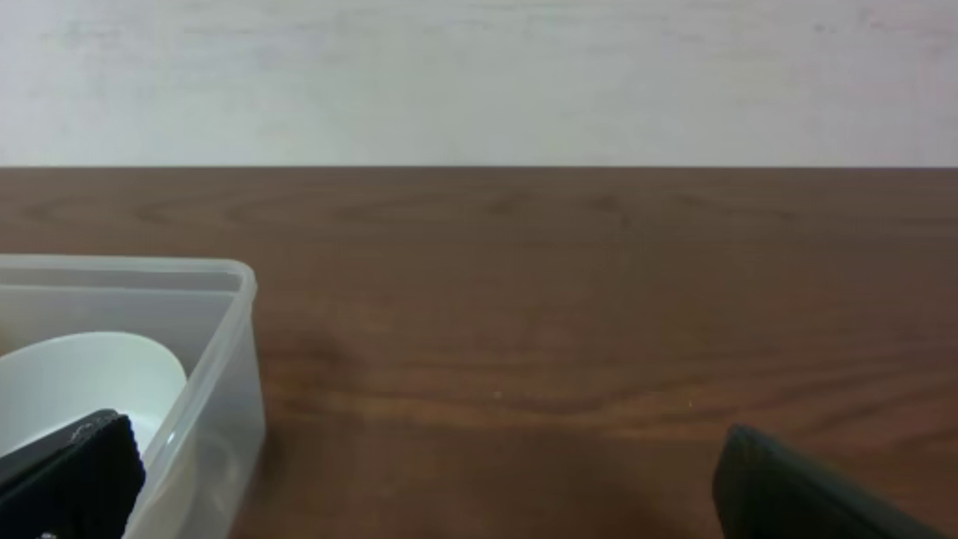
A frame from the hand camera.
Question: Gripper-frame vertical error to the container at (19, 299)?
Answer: down 0.074 meters

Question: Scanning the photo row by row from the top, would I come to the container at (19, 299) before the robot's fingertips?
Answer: yes

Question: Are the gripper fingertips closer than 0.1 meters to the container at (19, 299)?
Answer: no

